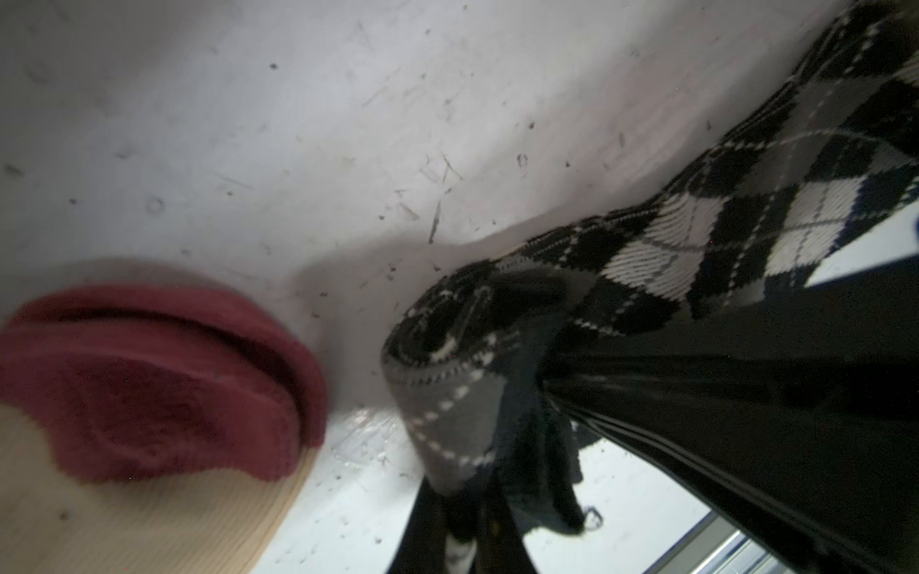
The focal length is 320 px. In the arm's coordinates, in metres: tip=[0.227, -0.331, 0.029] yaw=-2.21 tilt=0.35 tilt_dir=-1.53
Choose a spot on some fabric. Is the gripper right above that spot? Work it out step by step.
Fabric: pixel (812, 172)
Going straight down, the gripper lands at: (439, 424)
Gap right in the picture ≈ 0.130 m
Gap up in the picture ≈ 0.079 m
Picture right, in the arm's axes = (cos(yaw), sin(yaw)) = (cos(-2.21), sin(-2.21)) = (-0.597, -0.803)
Picture up, in the arm's axes = (-sin(yaw), cos(yaw)) = (0.803, -0.597)
Move = gap right × picture right + gap up × picture up = 0.130 × (-0.597, -0.803) + 0.079 × (0.803, -0.597) = (-0.014, -0.152) m
Target = tip + move = (0.227, -0.331) + (-0.014, -0.152) = (0.213, -0.483) m
Length of the move = √((-0.014)² + (-0.152)²) = 0.153 m
Lined up (within 0.02 m)? 0.153 ≥ 0.02, so no
